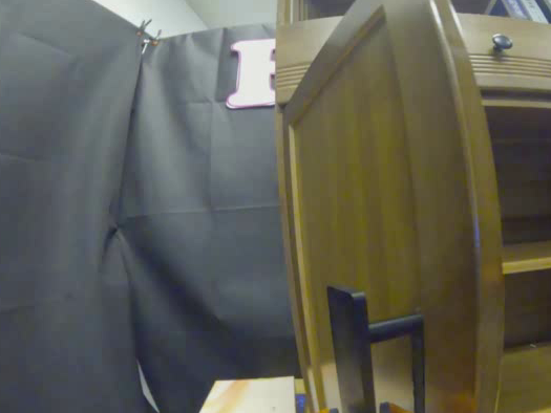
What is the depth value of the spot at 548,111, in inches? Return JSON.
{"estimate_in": 13.2}
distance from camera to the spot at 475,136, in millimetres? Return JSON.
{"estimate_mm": 116}
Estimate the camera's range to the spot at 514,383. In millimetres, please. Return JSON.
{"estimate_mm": 425}
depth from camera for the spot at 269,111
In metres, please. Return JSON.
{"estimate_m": 1.069}
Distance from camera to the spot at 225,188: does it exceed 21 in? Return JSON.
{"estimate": true}
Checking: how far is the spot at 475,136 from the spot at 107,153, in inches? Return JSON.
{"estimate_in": 43.5}
